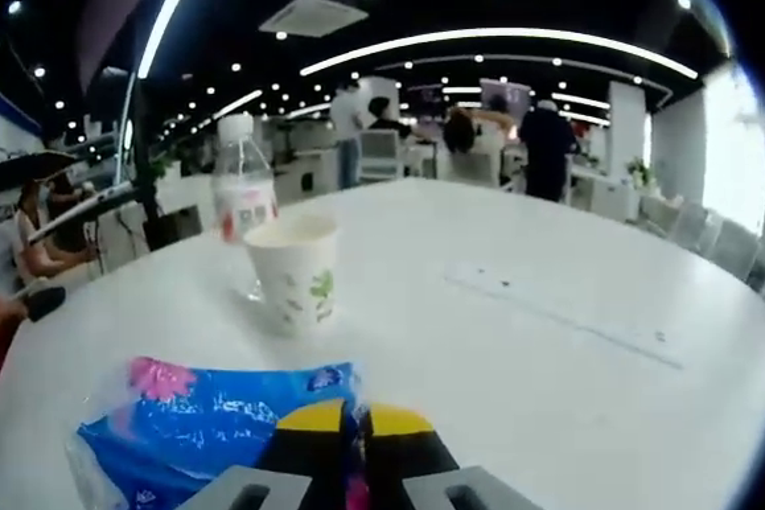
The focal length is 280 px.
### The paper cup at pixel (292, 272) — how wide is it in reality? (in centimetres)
Somewhere near 5.6 centimetres.

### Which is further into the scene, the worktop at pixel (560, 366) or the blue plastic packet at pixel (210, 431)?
It would be the worktop.

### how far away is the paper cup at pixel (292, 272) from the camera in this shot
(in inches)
I'd say 7.1 inches.

